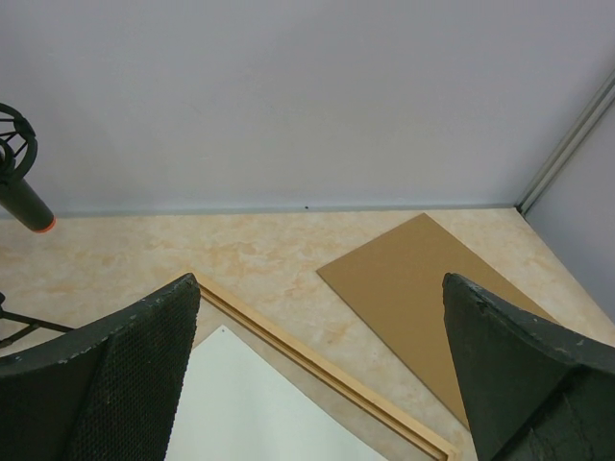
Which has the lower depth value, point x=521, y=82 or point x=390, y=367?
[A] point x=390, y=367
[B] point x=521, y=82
[A] point x=390, y=367
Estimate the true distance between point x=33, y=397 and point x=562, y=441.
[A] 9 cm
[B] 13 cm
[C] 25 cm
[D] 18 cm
[A] 9 cm
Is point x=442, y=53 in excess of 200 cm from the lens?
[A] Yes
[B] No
[B] No
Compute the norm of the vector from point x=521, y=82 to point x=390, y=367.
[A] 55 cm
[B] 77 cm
[A] 55 cm
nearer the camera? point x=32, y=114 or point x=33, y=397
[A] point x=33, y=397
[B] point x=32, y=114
[A] point x=33, y=397
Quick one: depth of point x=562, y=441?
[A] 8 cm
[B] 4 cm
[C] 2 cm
[A] 8 cm
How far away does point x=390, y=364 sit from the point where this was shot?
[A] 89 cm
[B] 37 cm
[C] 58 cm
[C] 58 cm
